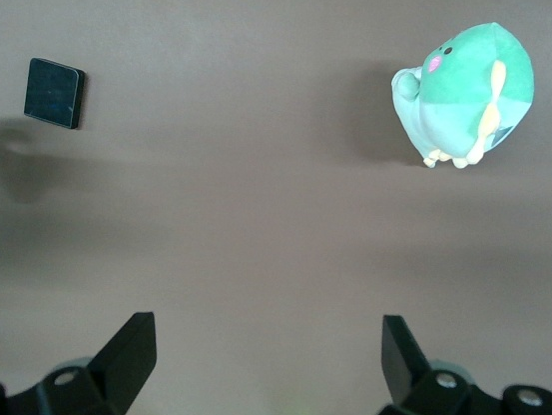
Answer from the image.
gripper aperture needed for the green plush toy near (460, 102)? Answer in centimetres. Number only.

10.7

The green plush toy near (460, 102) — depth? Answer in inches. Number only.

13.9

